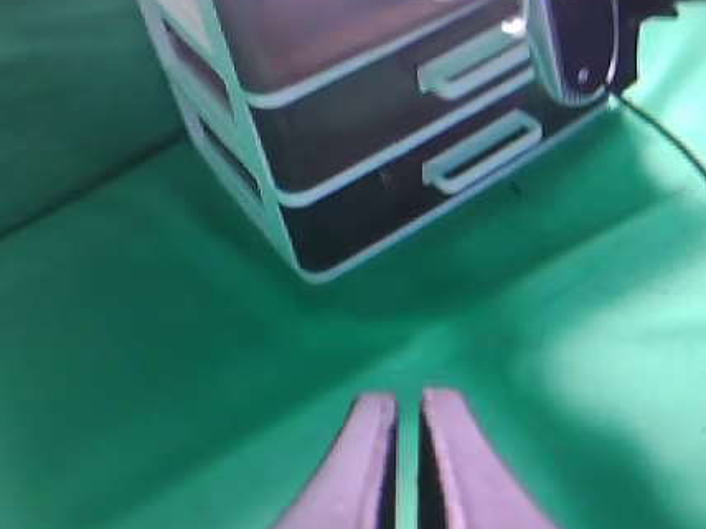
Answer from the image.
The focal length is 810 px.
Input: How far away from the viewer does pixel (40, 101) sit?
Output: Approx. 71.2 cm
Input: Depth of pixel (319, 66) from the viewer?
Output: Approx. 52.8 cm
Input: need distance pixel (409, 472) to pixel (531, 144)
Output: Approx. 61.1 cm
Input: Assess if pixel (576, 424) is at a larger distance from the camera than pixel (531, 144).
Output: No
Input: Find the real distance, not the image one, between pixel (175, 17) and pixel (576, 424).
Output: Approx. 40.0 cm
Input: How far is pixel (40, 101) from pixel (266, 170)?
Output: Approx. 25.1 cm
